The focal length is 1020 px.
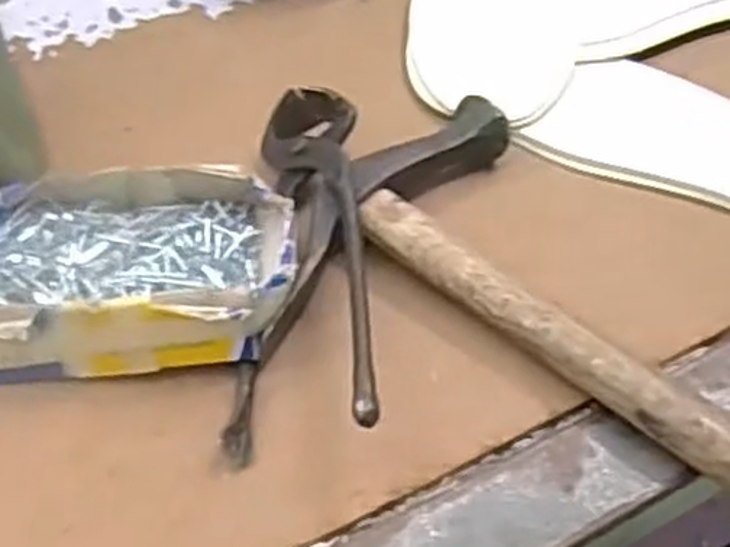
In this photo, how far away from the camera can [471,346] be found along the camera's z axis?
393mm

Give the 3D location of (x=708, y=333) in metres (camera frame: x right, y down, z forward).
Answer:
(0.138, 0.024, 0.409)

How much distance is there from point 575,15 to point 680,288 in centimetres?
17.4

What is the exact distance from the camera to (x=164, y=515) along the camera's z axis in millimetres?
342

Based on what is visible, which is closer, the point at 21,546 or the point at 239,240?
the point at 21,546

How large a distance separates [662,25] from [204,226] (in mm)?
265

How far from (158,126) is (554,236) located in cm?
18.4

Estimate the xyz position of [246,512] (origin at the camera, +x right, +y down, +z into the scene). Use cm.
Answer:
(-4.0, 8.1, 34.4)

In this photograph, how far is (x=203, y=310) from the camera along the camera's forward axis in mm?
357

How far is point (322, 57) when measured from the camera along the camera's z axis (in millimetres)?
506

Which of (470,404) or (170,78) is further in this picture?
(170,78)

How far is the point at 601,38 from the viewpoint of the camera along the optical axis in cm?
51.2

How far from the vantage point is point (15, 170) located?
1.354ft

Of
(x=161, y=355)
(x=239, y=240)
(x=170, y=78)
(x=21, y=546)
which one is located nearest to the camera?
(x=21, y=546)

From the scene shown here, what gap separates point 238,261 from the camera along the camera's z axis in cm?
40.3

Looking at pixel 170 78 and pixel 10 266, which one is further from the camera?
pixel 170 78

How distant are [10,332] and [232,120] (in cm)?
15.9

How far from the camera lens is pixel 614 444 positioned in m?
0.372

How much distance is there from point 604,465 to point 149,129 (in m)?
0.248

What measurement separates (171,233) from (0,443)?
0.104m

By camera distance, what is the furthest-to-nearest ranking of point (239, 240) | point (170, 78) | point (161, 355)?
point (170, 78), point (239, 240), point (161, 355)

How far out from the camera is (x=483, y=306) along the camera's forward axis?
1.283 feet

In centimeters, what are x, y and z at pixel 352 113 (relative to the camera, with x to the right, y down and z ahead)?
(-0.5, -6.8, 43.1)
